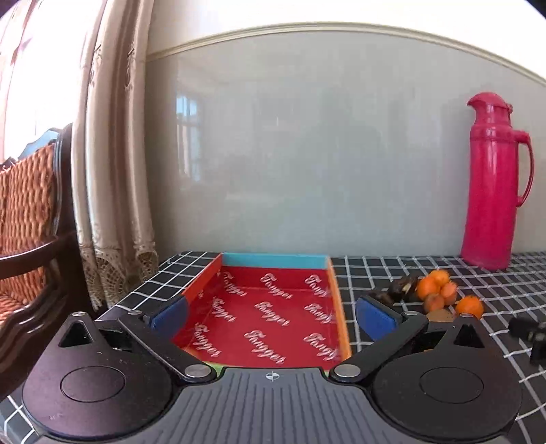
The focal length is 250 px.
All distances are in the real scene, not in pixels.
dist the point at (162,340) to the point at (446,184) = 0.62 metres
Euclidean distance the point at (281,324) to the point at (482,265) = 0.45 metres
range to the point at (281,324) = 0.30 metres
